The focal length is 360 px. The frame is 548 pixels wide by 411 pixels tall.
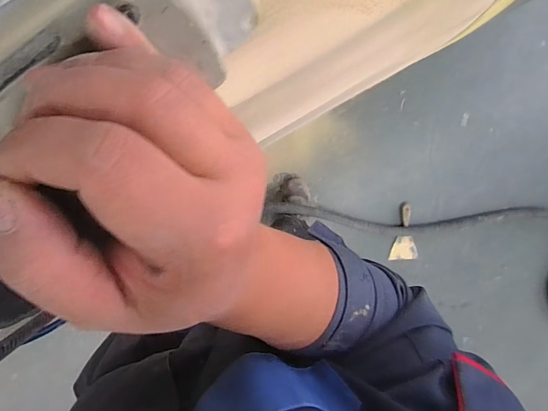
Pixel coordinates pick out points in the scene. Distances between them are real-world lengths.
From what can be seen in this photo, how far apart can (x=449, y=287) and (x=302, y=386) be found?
1341mm

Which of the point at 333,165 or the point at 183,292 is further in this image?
the point at 333,165

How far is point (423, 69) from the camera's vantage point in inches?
48.91

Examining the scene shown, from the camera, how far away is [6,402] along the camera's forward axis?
138.6cm

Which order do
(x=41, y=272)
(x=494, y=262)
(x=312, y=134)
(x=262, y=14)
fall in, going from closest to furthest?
1. (x=41, y=272)
2. (x=262, y=14)
3. (x=312, y=134)
4. (x=494, y=262)

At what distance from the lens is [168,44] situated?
5.74 inches

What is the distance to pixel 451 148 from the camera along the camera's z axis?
4.314ft

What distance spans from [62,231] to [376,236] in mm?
1262

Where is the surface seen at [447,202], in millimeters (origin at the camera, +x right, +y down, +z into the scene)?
(636, -14, 1336)

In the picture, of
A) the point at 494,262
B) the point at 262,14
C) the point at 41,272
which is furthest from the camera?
the point at 494,262

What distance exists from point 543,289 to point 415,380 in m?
1.52

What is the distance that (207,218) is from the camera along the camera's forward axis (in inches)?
4.38

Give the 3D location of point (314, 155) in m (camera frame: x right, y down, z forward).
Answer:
(0.142, -0.180, 1.273)

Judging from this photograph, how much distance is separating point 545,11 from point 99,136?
1626mm

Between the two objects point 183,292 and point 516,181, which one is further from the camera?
point 516,181

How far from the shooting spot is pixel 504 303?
1424 millimetres

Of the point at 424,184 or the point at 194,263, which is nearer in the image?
the point at 194,263

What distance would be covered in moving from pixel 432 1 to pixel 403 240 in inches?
45.55

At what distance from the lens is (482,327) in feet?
4.74

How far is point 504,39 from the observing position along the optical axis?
48.00 inches

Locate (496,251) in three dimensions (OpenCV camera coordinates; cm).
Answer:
(82.7, 16.8, 135.8)

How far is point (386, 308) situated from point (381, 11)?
220mm

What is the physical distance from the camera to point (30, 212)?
0.10 meters
